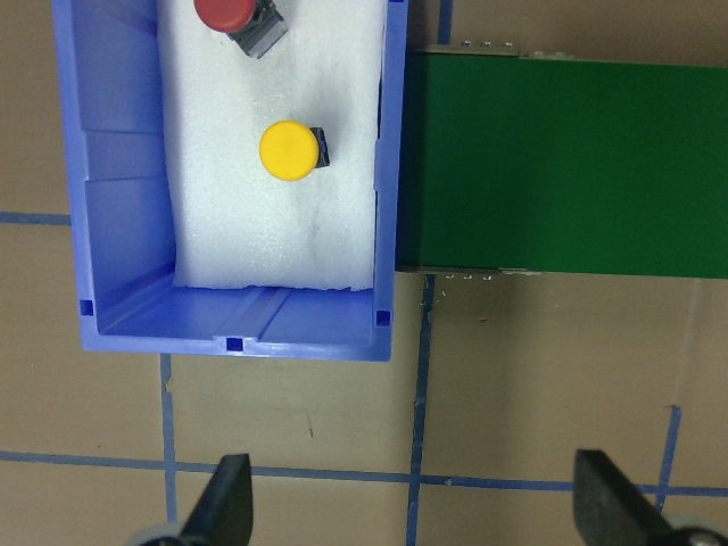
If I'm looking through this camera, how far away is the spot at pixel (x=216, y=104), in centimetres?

about 40.9 cm

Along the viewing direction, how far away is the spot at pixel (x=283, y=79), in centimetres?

about 40.4 cm

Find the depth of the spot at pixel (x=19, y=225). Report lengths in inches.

about 18.4 in

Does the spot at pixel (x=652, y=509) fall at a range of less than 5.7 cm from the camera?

no

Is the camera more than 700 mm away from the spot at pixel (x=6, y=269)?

no

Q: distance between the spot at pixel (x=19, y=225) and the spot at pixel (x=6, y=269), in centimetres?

about 4.4 cm

